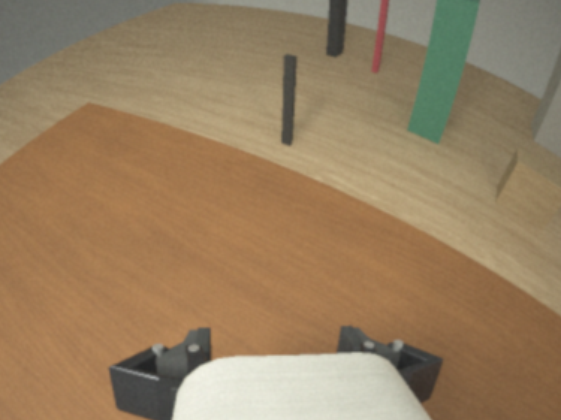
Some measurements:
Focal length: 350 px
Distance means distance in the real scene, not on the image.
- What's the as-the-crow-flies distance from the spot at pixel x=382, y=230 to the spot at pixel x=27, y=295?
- About 14.2 inches.
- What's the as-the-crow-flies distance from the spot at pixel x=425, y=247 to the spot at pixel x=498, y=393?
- About 6.3 inches.
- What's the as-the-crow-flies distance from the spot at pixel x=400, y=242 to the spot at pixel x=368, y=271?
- About 2.1 inches.
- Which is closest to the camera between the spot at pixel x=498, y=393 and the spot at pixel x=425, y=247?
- The spot at pixel x=498, y=393.
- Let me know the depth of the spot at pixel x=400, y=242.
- About 13.3 inches.
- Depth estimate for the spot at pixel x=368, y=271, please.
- About 12.2 inches.
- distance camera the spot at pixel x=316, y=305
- About 11.1 inches.
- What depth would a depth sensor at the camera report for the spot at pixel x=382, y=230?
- About 13.6 inches.
